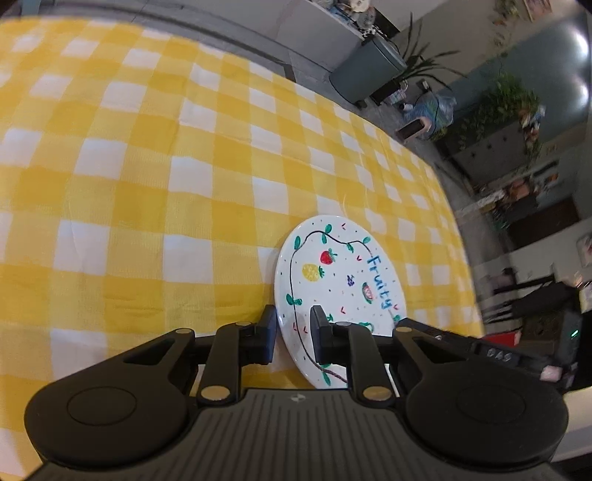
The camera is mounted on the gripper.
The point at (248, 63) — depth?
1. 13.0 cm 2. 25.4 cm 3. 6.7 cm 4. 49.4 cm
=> 2
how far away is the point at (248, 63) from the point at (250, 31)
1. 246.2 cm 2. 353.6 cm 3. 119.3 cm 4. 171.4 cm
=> 3
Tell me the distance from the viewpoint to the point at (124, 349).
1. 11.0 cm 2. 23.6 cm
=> 1
